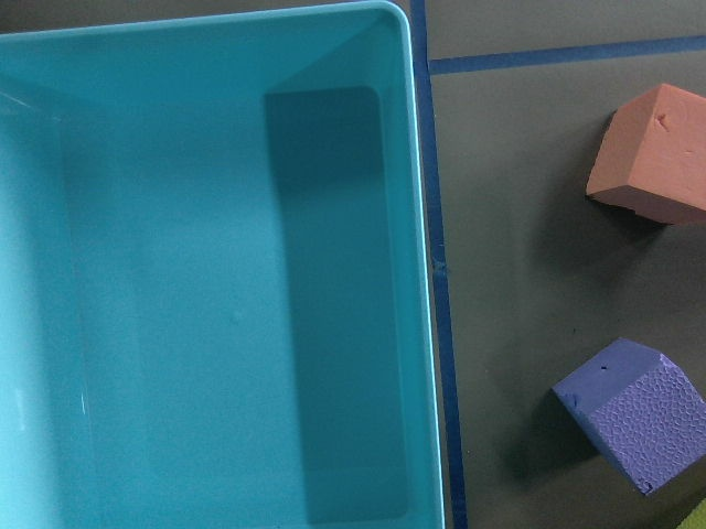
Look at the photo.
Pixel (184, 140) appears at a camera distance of 350 mm.
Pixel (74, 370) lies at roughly 354 mm from the camera.
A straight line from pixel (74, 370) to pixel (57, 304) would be 48 mm long.
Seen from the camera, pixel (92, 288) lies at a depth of 356 mm.
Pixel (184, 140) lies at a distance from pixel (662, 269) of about 338 mm.
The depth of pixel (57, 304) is 345 mm.
